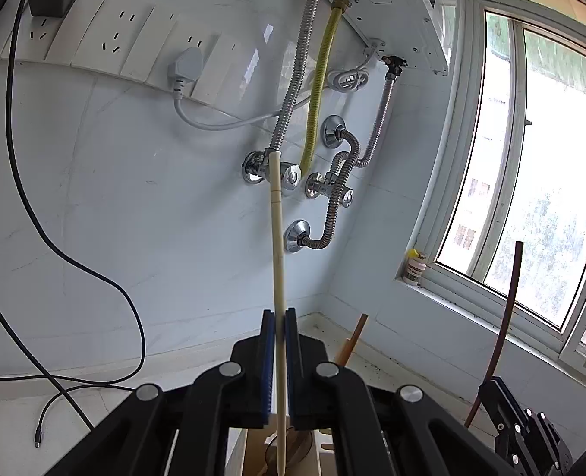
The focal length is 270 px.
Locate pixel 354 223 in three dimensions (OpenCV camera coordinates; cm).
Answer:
(15.4, -3.8, 66.1)

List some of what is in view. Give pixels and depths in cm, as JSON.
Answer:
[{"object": "cream chopstick", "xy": [278, 311], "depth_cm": 12.0}]

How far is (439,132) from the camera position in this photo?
0.529m

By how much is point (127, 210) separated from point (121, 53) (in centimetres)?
17.3

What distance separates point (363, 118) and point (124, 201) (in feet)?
1.583

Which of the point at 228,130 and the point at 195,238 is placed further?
the point at 195,238

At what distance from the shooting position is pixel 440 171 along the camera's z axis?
58.3 cm

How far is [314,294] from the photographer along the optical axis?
0.657 meters

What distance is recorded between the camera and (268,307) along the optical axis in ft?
1.728

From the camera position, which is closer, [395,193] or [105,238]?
[105,238]

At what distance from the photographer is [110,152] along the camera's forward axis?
0.213 metres

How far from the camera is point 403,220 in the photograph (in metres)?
0.587

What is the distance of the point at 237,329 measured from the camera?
0.478 metres

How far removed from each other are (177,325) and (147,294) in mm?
83

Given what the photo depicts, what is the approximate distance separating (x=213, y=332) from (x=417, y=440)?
0.437m

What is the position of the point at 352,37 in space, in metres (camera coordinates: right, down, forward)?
(0.114, -0.379, 0.385)

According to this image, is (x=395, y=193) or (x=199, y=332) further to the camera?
(x=395, y=193)

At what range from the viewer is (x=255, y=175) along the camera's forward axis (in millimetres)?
357
